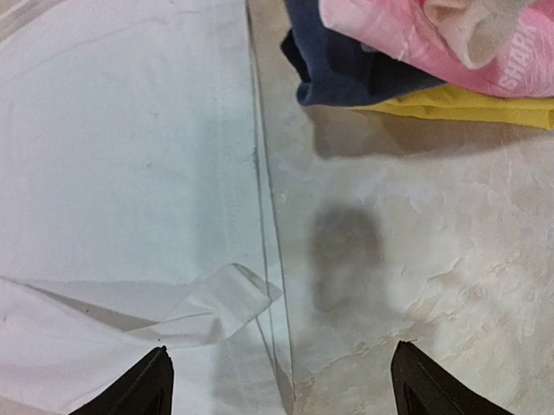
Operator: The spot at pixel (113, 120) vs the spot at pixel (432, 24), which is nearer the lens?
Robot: spot at pixel (432, 24)
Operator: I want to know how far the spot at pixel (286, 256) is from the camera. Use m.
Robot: 0.165
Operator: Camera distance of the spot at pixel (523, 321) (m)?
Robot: 0.162
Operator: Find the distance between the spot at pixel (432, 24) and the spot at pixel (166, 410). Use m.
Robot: 0.143
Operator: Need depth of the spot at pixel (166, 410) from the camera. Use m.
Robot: 0.082
